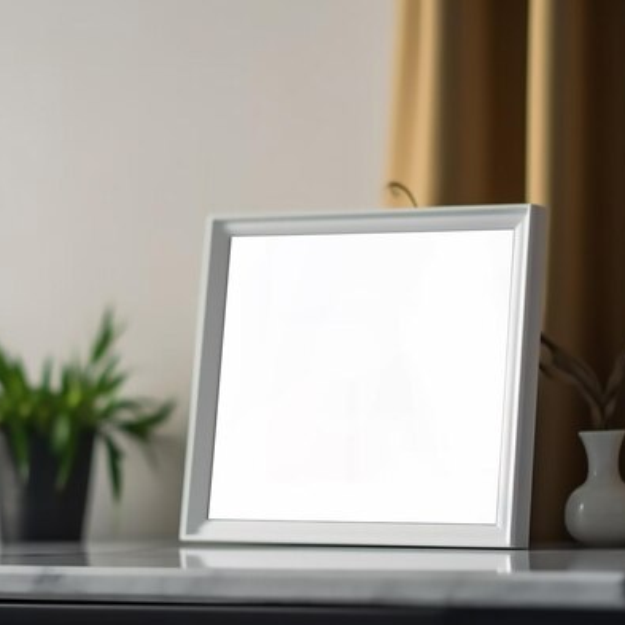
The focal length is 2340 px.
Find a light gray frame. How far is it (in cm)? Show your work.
Pixel: (514, 379)
Opposite edges: (186, 474), (539, 299)
Apparent size = sqrt((539 - 186)**2 + (474 - 299)**2) = 394 px
Actual size ~ 30.7 cm
Distance from the camera = focal length * actual size / apparent size = 2340 * 30.7 / 394 = 182.3 cm
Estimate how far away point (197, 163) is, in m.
2.156
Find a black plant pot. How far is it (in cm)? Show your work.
Pixel: (40, 493)
Opposite edges: (37, 436), (43, 541)
Apparent size = sqrt((43 - 37)**2 + (541 - 436)**2) = 105 px
Actual size ~ 9.4 cm
Distance from the camera = focal length * actual size / apparent size = 2340 * 9.4 / 105 = 209.5 cm
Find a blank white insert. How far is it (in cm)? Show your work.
Pixel: (364, 377)
Opposite edges: (237, 517), (495, 231)
Apparent size = sqrt((495 - 237)**2 + (517 - 231)**2) = 385 px
Actual size ~ 30.5 cm
Distance from the camera = focal length * actual size / apparent size = 2340 * 30.5 / 385 = 185.4 cm
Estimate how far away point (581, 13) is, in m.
1.933
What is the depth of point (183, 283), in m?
2.156
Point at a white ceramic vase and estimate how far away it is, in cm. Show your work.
Pixel: (605, 496)
Opposite edges: (601, 430), (606, 546)
Apparent size = sqrt((606 - 601)**2 + (546 - 430)**2) = 116 px
Actual size ~ 9.0 cm
Distance from the camera = focal length * actual size / apparent size = 2340 * 9.0 / 116 = 181.6 cm
